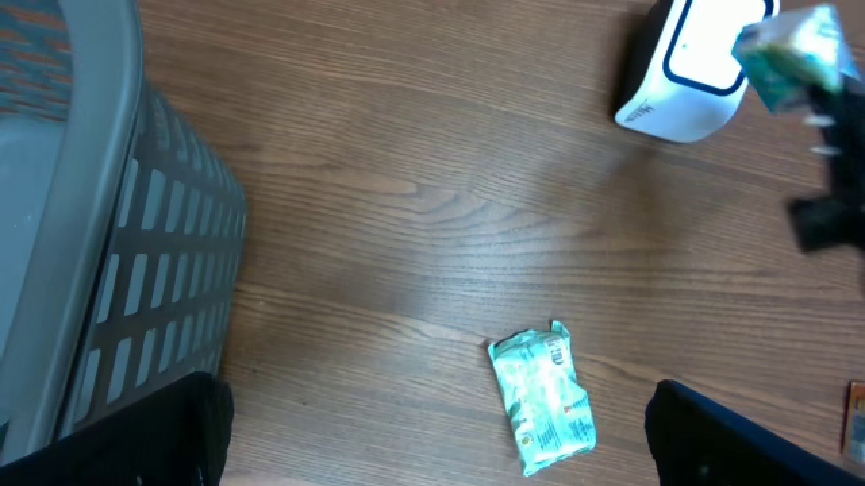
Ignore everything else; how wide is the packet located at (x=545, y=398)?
From the image, the width of the packet located at (x=545, y=398) is estimated at 2.6 inches.
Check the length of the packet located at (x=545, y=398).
In real life, the packet located at (x=545, y=398) is about 4.4 inches long.
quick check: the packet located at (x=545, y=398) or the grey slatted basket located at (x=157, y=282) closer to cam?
In this photo, of the packet located at (x=545, y=398) and the grey slatted basket located at (x=157, y=282), the one closer to the camera is the grey slatted basket.
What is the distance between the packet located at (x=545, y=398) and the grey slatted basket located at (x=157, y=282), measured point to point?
The distance separating the packet located at (x=545, y=398) and the grey slatted basket located at (x=157, y=282) is roughly 12.3 inches.
